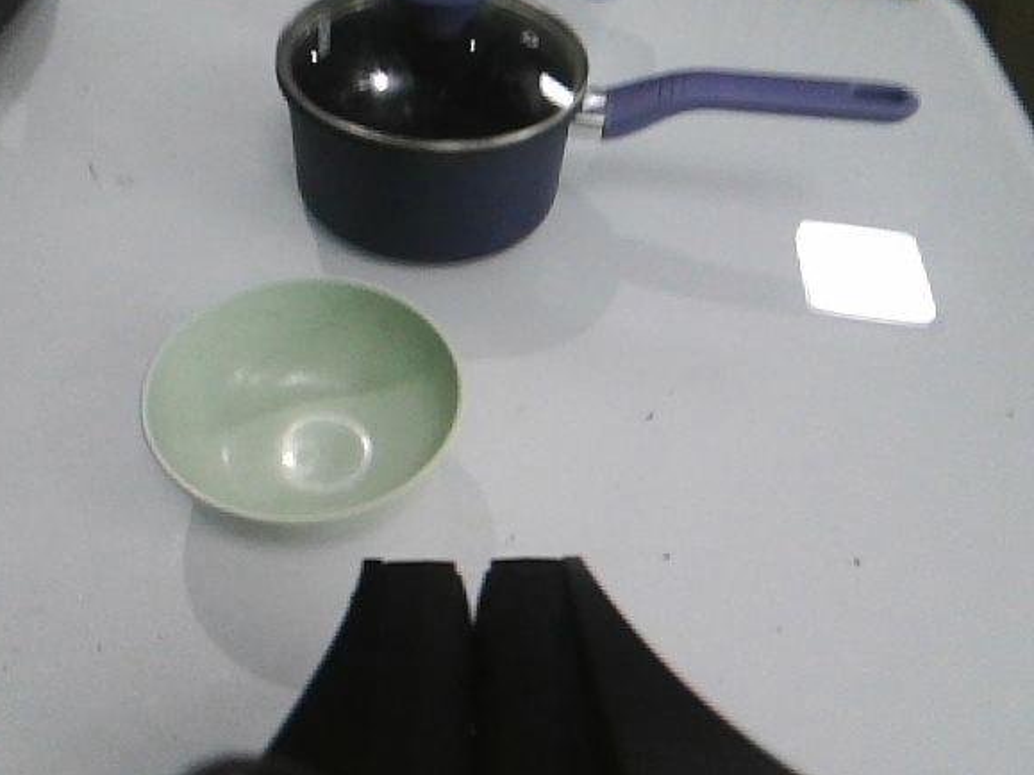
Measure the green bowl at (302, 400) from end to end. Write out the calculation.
Physical size ≈ 13.6 cm
Edge pixels: (143, 400), (459, 400)
Apparent size = 459 - 143 = 316 px
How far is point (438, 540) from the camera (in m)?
0.400
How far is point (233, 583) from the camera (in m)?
0.380
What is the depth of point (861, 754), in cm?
35.4
